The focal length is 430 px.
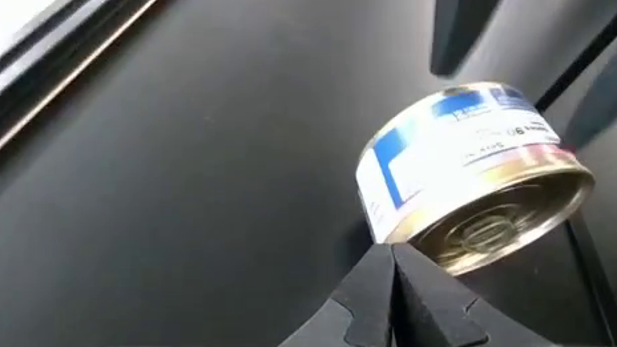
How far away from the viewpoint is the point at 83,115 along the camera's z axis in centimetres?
21.4

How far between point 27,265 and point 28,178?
39mm

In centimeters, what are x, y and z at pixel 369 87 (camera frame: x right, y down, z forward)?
(3.5, -4.9, 24.7)

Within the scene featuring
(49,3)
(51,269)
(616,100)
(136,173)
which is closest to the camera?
(616,100)

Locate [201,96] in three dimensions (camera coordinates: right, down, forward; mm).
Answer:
(-54, -39, 228)

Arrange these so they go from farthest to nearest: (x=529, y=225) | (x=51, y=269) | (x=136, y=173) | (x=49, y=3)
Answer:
(x=49, y=3)
(x=136, y=173)
(x=51, y=269)
(x=529, y=225)

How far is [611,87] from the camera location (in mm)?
98

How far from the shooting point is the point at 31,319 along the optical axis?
16.7 cm

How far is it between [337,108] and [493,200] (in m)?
0.12

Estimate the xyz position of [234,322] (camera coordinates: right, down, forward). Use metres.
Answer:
(-0.029, 0.060, 0.175)

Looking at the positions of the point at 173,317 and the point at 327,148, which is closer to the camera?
the point at 173,317

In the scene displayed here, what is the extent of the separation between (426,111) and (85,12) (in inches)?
7.28

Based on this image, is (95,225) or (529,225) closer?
(529,225)

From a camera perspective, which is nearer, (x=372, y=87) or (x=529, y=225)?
(x=529, y=225)

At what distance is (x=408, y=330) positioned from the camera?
0.08m

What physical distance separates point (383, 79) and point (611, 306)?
17.1cm

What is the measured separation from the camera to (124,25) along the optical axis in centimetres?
24.5

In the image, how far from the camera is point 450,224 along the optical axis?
0.444 ft

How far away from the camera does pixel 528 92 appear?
0.26 meters

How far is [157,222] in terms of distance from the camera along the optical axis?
7.54 inches

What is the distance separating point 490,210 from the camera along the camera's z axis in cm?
14.0

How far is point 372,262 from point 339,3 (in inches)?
9.05

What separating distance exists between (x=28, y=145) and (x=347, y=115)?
14.9 cm
